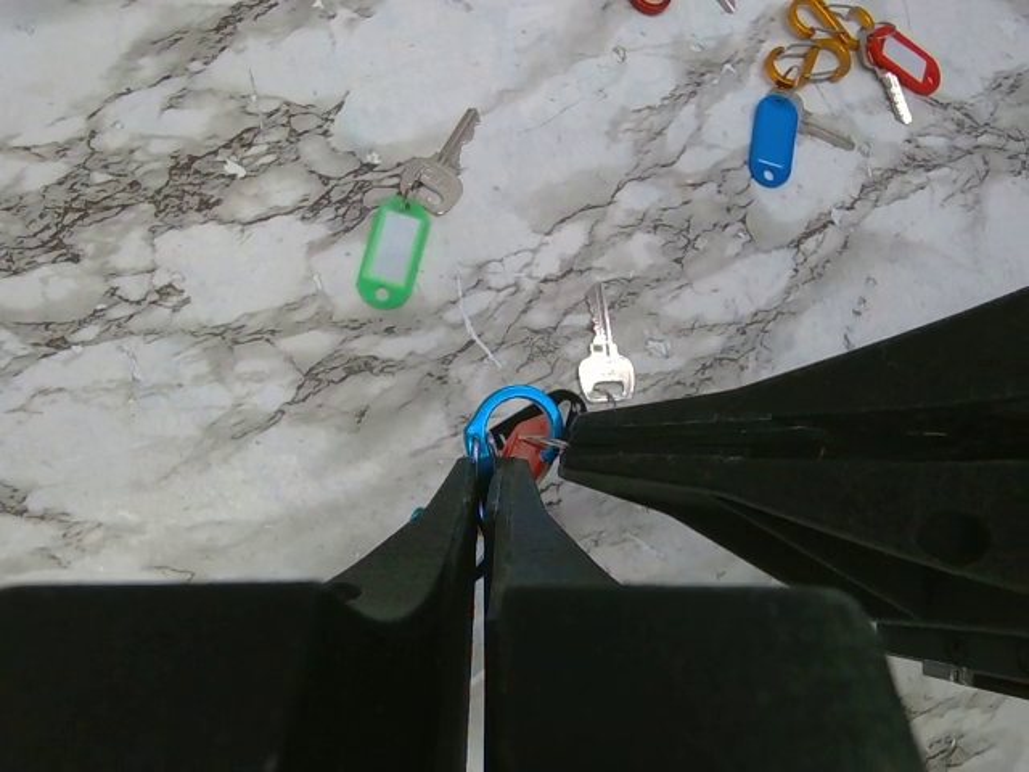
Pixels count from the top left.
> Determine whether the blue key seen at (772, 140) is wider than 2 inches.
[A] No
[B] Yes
A
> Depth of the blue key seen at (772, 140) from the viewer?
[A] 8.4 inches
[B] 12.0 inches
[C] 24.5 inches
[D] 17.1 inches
B
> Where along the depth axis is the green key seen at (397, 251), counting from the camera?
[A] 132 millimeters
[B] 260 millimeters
B
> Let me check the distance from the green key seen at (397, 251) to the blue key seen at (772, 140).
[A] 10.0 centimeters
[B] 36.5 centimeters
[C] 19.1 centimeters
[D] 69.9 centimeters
C
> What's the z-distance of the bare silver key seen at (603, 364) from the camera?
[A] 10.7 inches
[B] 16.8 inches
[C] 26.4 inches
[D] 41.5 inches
A
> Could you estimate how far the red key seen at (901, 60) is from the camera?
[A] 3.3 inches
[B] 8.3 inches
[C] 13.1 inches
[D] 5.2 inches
C
